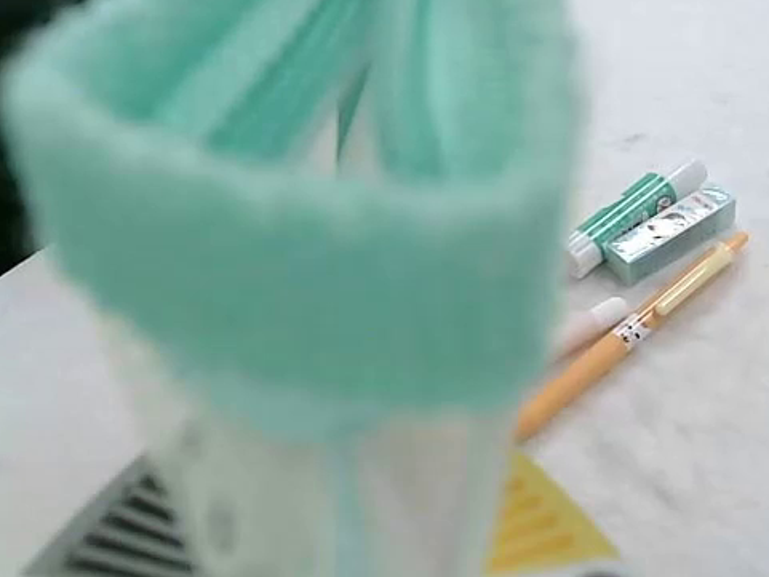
Query: Taking max over x of the image's centre point and the small boxed eraser @ (704, 213), which would be picked, the centre or the object?
Result: the object
Query: If a curtain were drawn across the photo starting from the right edge, would the orange pencil @ (649, 317) be hidden before the centre is?
Result: yes
